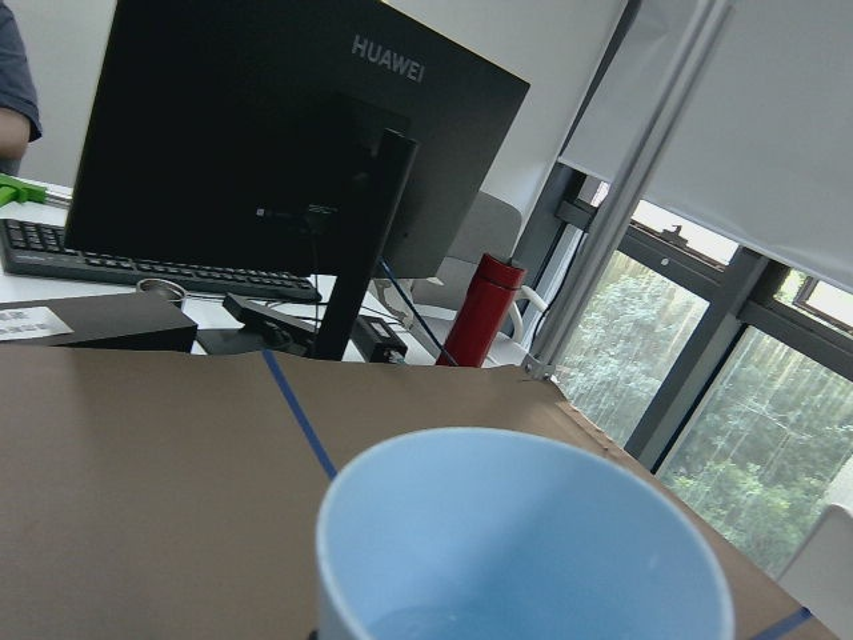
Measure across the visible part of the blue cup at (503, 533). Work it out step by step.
Real size ≈ 9.5 cm
Endpoints: (316, 533), (699, 533)
Apparent size = 699 - 316 = 383 px
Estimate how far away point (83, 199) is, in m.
0.535
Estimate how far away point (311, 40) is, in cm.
58.0
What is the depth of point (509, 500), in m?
0.177
